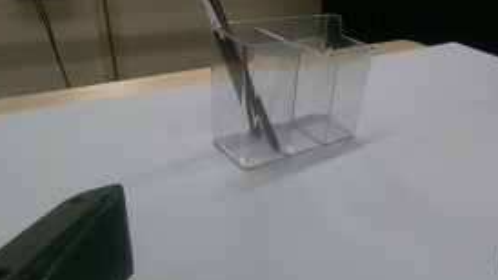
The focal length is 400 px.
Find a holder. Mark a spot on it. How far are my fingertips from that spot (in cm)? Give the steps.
Where the fingertips would meet: at (310, 198), depth ≈ 11.4 cm
Holder: at (291, 68), depth ≈ 28.8 cm
Ahead = object depth - fingertip depth = 28.8 - 11.4 = 17.4 cm
Right of the fingertips ≈ 0.1 cm
Down from the fingertips ≈ -8.4 cm
Straight-line distance = √(ahead² + right² + down²) = √(17.4² + 0.1² + (-8.4)²) = 19.3 cm
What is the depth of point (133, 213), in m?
0.27
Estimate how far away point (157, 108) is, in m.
0.40
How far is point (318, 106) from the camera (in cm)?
32.6
